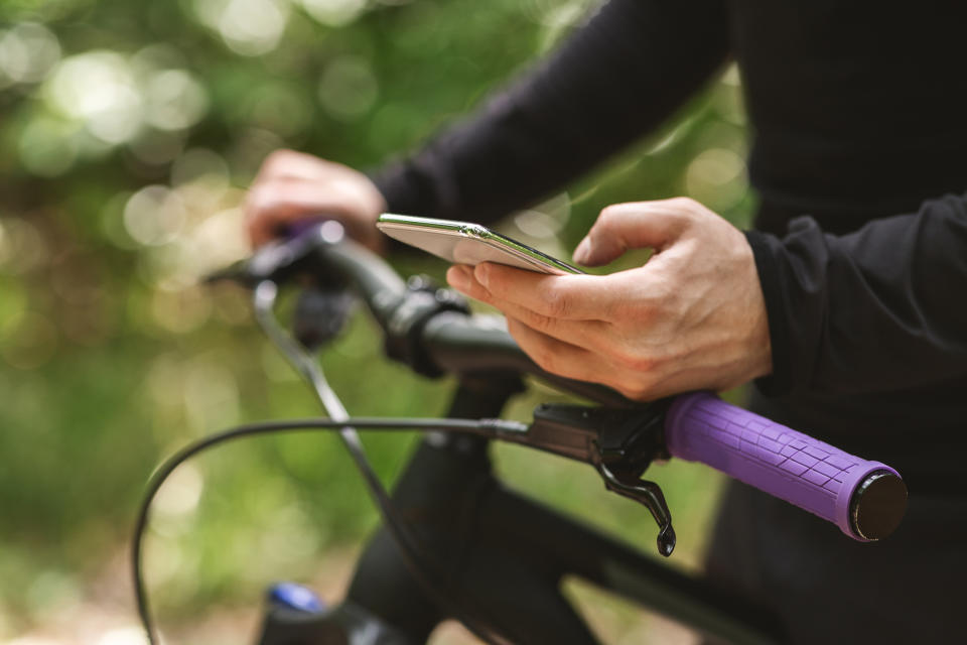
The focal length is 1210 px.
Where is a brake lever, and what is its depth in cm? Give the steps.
Position in the image: (610, 449)
Edges: (540, 405), (675, 536)
Size in the image = √((675 - 540)² + (536 - 405)²) = 188 px
Actual size ≈ 9.0 cm
Depth = focal length · actual size / size in the image = 1210 · 9.0 / 188 = 57.9 cm
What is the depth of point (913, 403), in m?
0.69
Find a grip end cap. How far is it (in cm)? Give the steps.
Position in the image: (878, 505)
Edges: (864, 538), (891, 473)
Size in the image = √((891 - 864)² + (538 - 473)²) = 70 px
Actual size ≈ 2.9 cm
Depth = focal length · actual size / size in the image = 1210 · 2.9 / 70 = 50.1 cm
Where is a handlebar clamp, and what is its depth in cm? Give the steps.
Position in the image: (415, 320)
Edges: (404, 363), (434, 281)
Size in the image = √((434 - 404)² + (363 - 281)²) = 87 px
Actual size ≈ 5.3 cm
Depth = focal length · actual size / size in the image = 1210 · 5.3 / 87 = 73.7 cm
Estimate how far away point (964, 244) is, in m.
0.56
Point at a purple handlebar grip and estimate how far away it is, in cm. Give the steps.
Position in the image: (786, 465)
Edges: (669, 412), (901, 513)
Size in the image = √((901 - 669)² + (513 - 412)²) = 253 px
Actual size ≈ 11.0 cm
Depth = focal length · actual size / size in the image = 1210 · 11.0 / 253 = 52.6 cm
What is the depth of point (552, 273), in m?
0.54
